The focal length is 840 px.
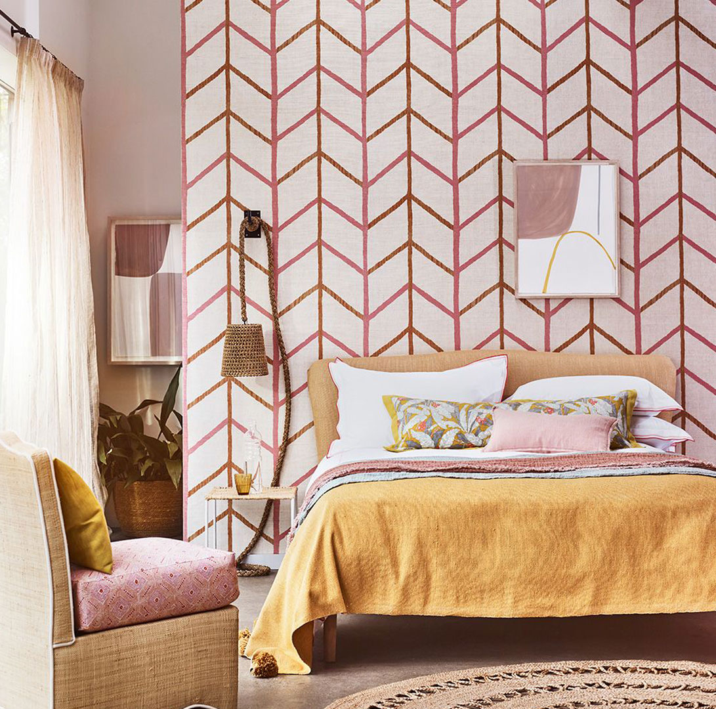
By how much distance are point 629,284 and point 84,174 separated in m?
3.11

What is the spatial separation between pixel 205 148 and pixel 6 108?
978 mm

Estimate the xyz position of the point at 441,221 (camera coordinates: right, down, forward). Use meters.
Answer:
(0.43, -0.69, 4.34)

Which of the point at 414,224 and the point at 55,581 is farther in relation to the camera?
the point at 414,224

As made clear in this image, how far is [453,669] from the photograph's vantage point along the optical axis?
106 inches

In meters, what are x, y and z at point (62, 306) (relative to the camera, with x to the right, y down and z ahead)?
(-1.50, -0.24, 4.25)

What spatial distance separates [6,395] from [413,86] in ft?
8.24

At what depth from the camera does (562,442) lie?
3.48m

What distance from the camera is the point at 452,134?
14.3 feet

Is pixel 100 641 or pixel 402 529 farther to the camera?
pixel 402 529

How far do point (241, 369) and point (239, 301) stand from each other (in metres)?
0.44

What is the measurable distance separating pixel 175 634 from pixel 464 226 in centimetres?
277

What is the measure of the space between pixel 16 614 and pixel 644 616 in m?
2.36

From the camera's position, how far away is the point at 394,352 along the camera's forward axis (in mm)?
4320

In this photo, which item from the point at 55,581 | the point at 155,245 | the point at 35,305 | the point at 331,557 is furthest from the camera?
the point at 155,245

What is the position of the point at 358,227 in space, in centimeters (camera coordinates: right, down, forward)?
(0, -66, 433)

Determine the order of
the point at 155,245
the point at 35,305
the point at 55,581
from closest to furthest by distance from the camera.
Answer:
the point at 55,581, the point at 35,305, the point at 155,245

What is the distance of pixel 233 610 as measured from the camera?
2295 mm

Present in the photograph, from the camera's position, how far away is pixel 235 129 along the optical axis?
4.30 metres

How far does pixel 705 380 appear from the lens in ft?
14.3

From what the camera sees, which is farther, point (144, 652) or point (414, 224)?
point (414, 224)

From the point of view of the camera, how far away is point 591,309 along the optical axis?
4355mm

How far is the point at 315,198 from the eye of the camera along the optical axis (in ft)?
14.2
